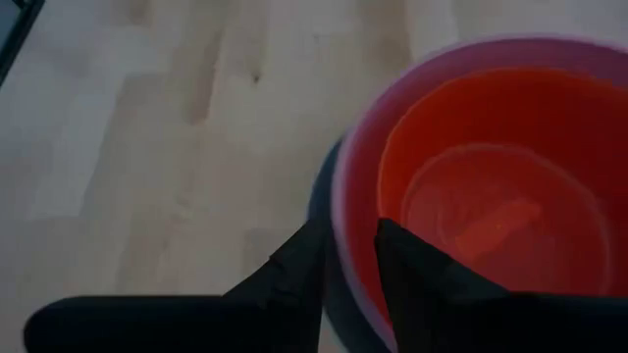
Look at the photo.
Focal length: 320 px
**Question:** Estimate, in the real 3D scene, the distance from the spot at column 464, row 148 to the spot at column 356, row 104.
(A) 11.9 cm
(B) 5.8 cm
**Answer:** (A)

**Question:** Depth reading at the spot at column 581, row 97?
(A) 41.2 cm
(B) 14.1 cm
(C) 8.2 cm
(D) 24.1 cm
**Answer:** (B)

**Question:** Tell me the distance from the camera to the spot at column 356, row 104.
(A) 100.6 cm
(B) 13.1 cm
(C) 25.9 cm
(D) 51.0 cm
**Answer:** (C)

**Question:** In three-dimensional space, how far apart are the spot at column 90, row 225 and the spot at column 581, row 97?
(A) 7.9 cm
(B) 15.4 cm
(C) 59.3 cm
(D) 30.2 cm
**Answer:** (D)

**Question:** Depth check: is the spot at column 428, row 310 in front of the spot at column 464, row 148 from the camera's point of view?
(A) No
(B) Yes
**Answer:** (B)

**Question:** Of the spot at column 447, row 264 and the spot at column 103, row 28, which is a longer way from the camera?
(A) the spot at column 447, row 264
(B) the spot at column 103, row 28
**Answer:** (B)

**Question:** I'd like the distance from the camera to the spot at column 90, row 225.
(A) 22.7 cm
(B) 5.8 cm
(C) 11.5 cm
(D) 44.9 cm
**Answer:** (A)

